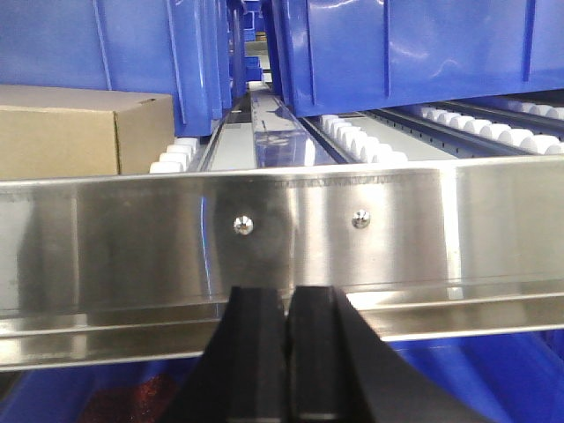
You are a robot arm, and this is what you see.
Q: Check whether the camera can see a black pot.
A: No.
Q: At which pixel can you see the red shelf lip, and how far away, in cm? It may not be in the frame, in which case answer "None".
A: None
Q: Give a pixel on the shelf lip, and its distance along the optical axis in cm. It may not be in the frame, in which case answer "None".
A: (352, 239), 20.6cm
